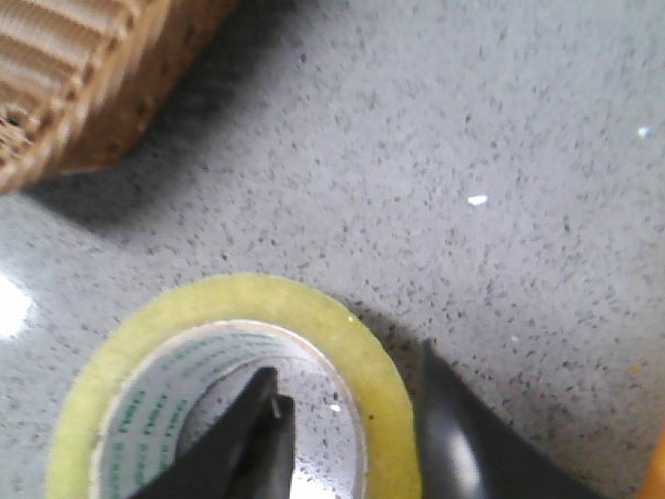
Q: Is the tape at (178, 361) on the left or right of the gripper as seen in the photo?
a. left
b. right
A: a
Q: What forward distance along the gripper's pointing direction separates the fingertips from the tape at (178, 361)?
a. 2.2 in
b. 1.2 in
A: a
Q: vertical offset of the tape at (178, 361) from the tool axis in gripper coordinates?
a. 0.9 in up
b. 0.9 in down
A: b
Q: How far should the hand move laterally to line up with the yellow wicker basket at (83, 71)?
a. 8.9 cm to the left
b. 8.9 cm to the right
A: a
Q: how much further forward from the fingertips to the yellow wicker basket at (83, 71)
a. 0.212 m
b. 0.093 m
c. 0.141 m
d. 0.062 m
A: b
